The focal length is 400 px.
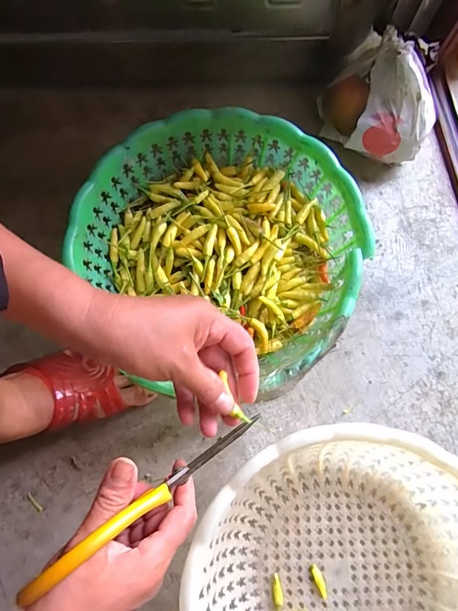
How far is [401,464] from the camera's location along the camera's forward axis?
457 millimetres

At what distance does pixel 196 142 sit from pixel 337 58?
26.5 cm

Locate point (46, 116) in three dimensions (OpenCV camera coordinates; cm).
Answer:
(-27.9, -29.1, 61.4)

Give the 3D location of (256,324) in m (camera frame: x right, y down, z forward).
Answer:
(0.033, 0.023, 0.475)

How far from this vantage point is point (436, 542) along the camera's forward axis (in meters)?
0.475

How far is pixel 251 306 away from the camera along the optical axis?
1.583 ft

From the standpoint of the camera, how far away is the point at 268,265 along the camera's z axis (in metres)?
0.486

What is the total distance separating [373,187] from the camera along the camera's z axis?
23.25 inches

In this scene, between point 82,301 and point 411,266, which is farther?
point 411,266

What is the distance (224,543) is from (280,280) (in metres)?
0.309

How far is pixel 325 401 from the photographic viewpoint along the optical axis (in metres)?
0.518

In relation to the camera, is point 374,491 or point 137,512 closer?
point 137,512

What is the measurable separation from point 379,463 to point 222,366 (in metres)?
0.279

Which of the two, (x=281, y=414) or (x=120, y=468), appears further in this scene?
(x=281, y=414)

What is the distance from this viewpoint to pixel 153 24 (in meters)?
0.539

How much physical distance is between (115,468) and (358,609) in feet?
1.276

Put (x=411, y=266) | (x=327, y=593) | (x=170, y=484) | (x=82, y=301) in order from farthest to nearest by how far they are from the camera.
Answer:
(x=411, y=266), (x=327, y=593), (x=170, y=484), (x=82, y=301)

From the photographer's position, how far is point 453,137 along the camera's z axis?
0.616 metres

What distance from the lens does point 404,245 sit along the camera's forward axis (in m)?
0.569

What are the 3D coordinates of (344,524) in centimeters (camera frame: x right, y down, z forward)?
(13.9, 26.4, 48.3)

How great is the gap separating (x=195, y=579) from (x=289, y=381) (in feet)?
0.679

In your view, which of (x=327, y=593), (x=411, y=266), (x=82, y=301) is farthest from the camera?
(x=411, y=266)

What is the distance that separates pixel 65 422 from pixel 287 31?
58.4 cm
